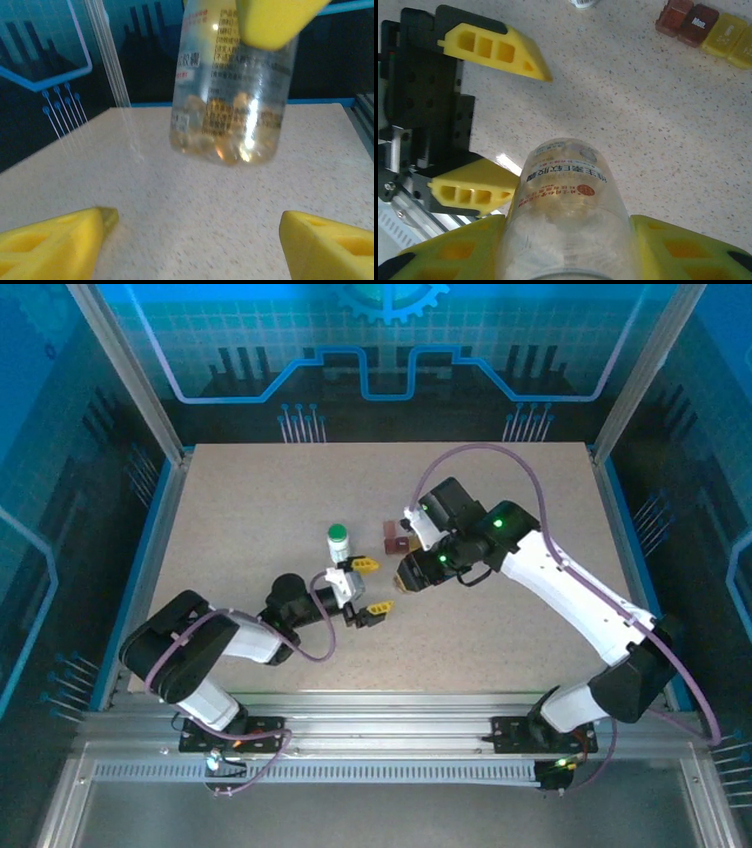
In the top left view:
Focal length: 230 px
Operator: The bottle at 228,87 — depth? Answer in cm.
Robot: 8.2 centimetres
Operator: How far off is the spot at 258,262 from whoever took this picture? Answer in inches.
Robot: 9.2 inches
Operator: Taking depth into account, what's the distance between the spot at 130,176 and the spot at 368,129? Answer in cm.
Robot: 47.4 centimetres
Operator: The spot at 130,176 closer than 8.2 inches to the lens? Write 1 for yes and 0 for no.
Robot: 0
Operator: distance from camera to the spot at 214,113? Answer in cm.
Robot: 8.3 centimetres
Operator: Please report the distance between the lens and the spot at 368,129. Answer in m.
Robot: 0.450 metres
